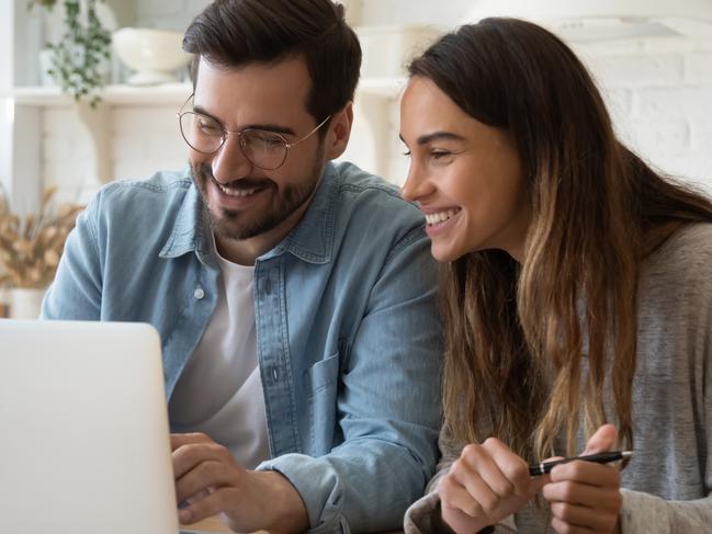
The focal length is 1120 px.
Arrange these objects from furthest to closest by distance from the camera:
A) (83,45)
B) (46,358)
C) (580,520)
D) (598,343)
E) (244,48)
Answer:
1. (83,45)
2. (244,48)
3. (598,343)
4. (580,520)
5. (46,358)

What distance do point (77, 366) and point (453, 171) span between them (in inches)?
23.0

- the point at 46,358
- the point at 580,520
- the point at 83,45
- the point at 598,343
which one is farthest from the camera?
the point at 83,45

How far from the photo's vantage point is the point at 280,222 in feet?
4.84

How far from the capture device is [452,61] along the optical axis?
1.23 meters

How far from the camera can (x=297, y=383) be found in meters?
1.42

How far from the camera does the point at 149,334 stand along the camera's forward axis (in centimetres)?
75

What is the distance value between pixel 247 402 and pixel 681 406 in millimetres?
559

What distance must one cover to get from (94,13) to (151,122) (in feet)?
1.00

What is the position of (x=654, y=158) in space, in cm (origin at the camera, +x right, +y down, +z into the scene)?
(61, -22, 230)

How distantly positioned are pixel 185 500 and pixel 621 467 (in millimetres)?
439

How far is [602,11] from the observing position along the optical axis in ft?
5.06

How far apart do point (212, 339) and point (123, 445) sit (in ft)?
2.39

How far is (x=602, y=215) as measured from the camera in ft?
3.99

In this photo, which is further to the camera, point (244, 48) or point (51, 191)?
point (51, 191)

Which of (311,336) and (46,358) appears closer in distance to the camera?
(46,358)

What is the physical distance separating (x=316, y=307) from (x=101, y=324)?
0.68 metres

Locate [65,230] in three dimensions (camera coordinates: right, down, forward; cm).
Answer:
(-69, -9, 264)

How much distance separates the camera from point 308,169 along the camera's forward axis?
1.49 meters

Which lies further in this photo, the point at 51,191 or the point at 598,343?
the point at 51,191

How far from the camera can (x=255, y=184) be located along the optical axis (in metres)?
1.45

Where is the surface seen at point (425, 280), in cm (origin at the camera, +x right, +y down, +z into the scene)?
(9, 2, 141)

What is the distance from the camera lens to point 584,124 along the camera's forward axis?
1205mm
